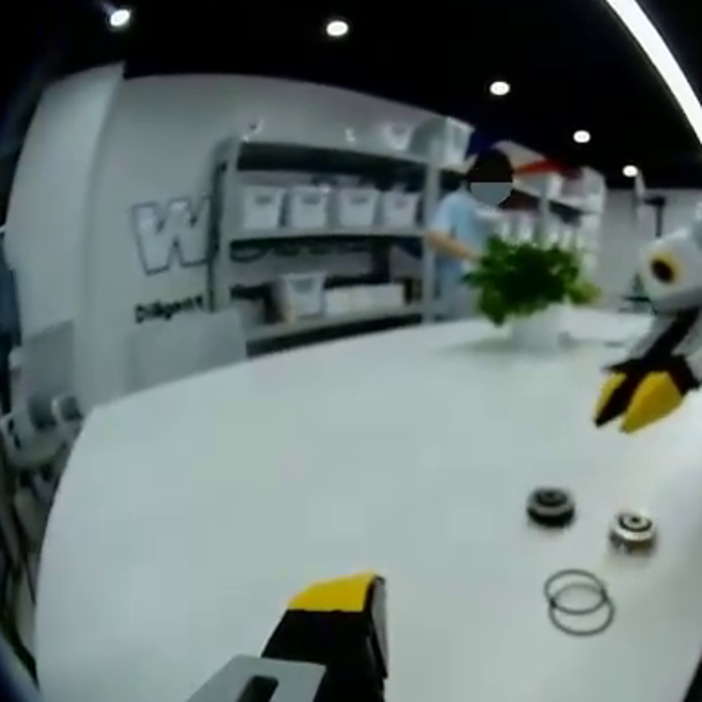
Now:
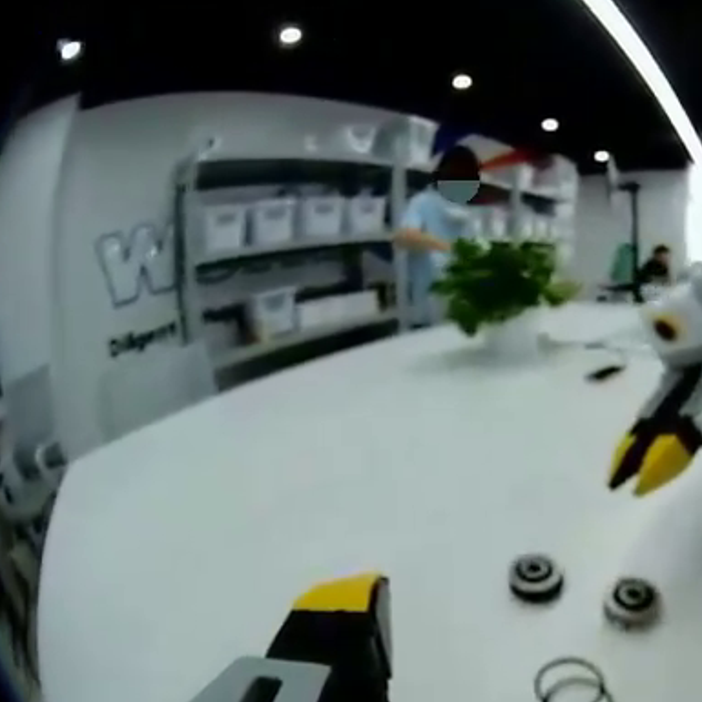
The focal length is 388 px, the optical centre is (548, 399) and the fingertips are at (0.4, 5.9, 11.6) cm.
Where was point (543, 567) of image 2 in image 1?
[558, 496]
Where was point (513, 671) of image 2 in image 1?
[525, 584]
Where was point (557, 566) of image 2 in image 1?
[569, 498]
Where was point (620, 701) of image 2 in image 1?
[620, 608]
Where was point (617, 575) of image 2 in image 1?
[621, 507]
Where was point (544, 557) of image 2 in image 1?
[558, 490]
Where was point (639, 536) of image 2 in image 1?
[641, 480]
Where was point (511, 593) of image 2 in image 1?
[528, 517]
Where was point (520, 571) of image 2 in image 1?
[538, 497]
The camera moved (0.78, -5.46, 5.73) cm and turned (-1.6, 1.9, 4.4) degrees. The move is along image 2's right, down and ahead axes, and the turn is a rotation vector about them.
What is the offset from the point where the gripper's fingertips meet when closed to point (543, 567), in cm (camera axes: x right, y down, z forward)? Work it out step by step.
Match in image 1: (558, 496)
Lens distortion: too large to triangulate
Depth ≈ 28.2 cm
Right of the camera ≈ -0.3 cm
Down from the camera ≈ 13.2 cm
From the fingertips = (right, down, depth) - fingertips = (-0.3, 13.2, 28.2) - (0.4, 5.9, 11.6) = (-0.7, 7.3, 16.6) cm
Is that point where the fingertips would close? no
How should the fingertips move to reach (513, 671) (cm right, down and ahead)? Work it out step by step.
Match in image 1: (525, 584)
Lens distortion: too large to triangulate
Depth ≈ 20.9 cm
Right of the camera ≈ -2.3 cm
Down from the camera ≈ 18.0 cm
From the fingertips = (right, down, depth) - fingertips = (-2.3, 18.0, 20.9) - (0.4, 5.9, 11.6) = (-2.7, 12.1, 9.3) cm
Is that point where the fingertips would close? no
